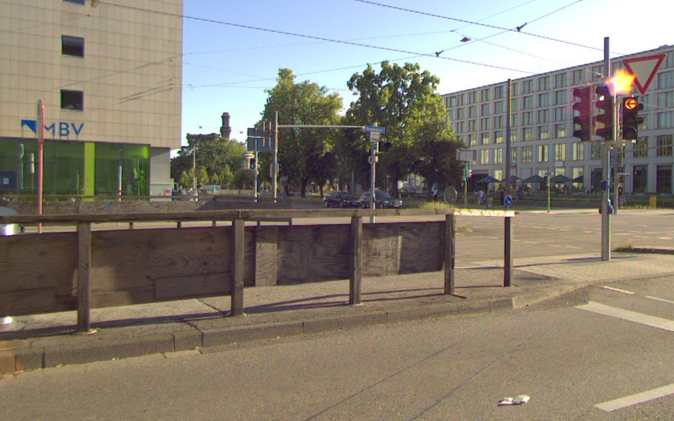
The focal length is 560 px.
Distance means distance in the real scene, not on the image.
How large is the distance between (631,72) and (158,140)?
33276 mm

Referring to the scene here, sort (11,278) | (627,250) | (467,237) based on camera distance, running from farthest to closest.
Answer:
1. (467,237)
2. (627,250)
3. (11,278)

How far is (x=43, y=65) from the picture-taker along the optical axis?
115 ft

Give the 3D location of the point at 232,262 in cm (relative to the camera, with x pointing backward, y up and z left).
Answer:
(-578, -51, 106)

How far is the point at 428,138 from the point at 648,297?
52.8 m

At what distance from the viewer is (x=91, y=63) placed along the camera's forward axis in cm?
3640

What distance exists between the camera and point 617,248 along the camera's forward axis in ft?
42.6

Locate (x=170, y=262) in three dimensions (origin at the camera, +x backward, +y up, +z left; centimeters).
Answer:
(-552, -49, 162)

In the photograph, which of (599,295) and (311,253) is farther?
(599,295)

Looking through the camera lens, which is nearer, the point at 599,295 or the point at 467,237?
the point at 599,295

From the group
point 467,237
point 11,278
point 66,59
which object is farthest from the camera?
point 66,59

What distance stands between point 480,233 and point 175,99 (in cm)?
2788

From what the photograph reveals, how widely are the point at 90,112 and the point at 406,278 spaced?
3372 cm

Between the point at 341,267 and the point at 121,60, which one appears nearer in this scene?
the point at 341,267

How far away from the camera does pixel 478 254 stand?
12.1 meters

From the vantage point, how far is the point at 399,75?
64.9m

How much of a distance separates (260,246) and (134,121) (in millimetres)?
34899

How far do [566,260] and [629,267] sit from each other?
1.08m

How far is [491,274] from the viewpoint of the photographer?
8934 millimetres

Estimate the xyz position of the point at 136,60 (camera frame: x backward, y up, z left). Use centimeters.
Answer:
(-3770, 974, 1348)

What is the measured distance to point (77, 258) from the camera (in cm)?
503

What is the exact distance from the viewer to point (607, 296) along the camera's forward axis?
24.8 ft

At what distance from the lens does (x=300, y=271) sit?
6.25 m
